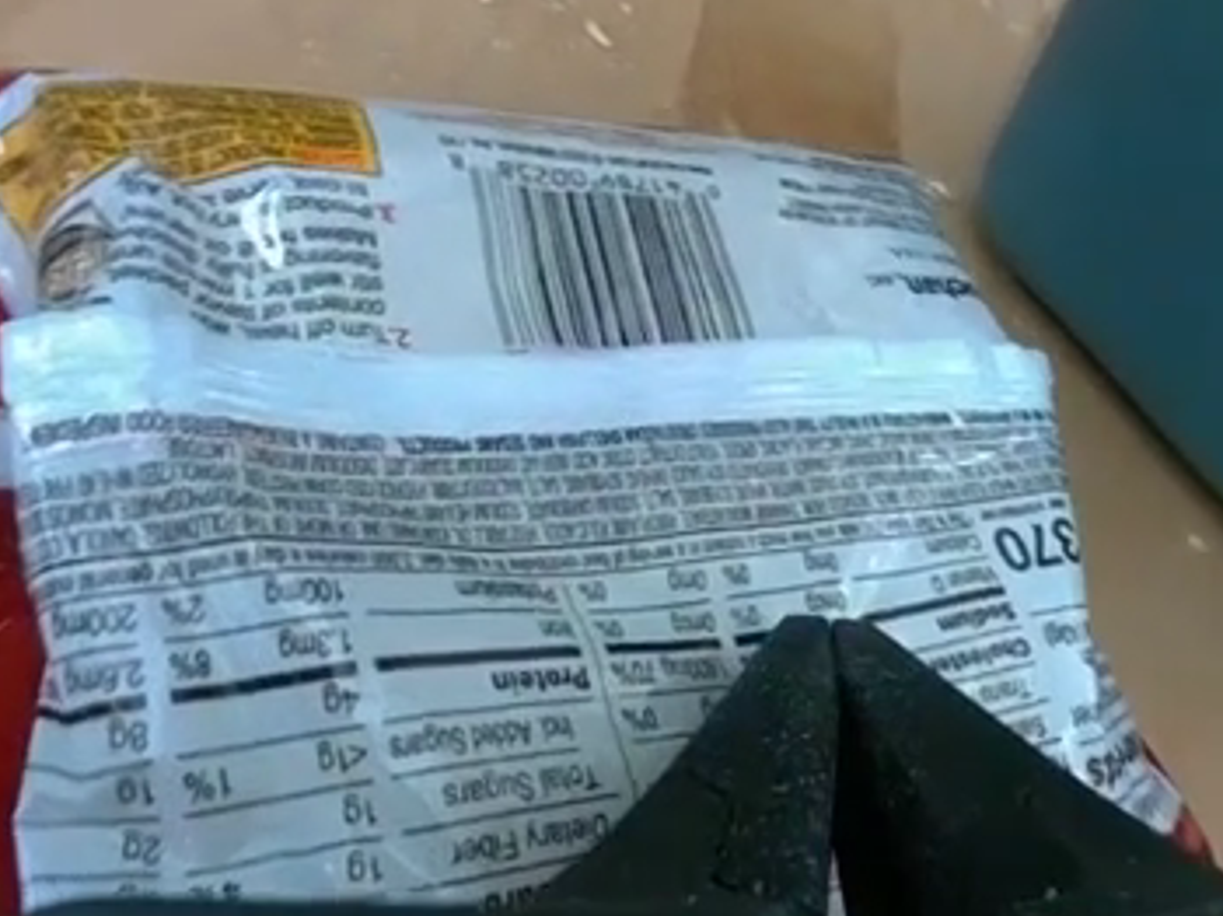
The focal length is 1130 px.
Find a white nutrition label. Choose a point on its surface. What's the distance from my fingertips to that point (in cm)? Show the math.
Where the fingertips would meet: at (818, 667), depth ~ 11.0 cm
White nutrition label: at (389, 732), depth ~ 9.7 cm
Ahead = object depth - fingertip depth = 9.7 - 11.0 = -1.3 cm
Right of the fingertips ~ -3.8 cm
Down from the fingertips ~ 0.4 cm
Straight-line distance = sqrt(ahead**2 + right**2 + down**2) = sqrt((-1.3)**2 + (-3.8)**2 + 0.4**2) = 4.0 cm
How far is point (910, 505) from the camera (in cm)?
13.1
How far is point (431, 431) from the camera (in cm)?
11.1
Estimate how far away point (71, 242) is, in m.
0.107
